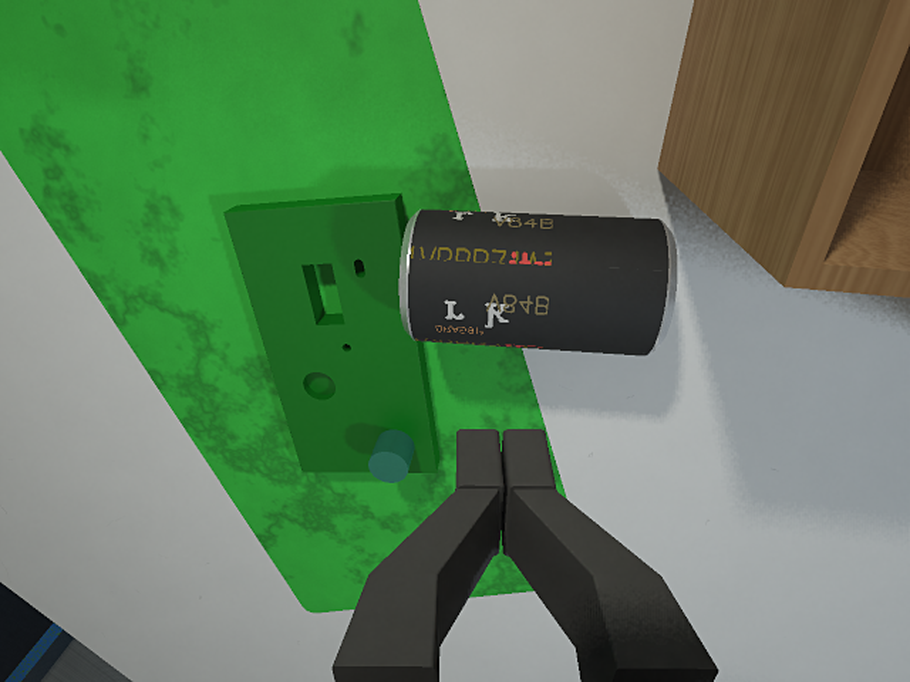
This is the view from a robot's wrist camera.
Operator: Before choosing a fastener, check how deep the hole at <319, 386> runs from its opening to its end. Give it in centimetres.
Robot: 0.6 cm
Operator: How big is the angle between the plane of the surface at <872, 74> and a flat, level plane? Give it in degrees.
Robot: 1 deg
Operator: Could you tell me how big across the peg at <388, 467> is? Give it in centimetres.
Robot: 2.5 cm
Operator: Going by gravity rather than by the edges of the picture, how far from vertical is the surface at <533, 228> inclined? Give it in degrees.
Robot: 19 deg
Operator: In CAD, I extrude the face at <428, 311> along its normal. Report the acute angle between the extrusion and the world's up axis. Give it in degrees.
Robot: 7 deg
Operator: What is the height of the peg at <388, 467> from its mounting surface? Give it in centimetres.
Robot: 2.2 cm
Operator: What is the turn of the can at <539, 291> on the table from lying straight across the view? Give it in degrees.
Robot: 0 deg
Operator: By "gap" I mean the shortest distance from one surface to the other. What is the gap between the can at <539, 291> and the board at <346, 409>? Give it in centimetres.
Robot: 0.4 cm
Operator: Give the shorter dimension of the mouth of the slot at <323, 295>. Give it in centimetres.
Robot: 1.7 cm
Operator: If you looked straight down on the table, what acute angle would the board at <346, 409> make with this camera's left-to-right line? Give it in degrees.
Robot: 84 deg
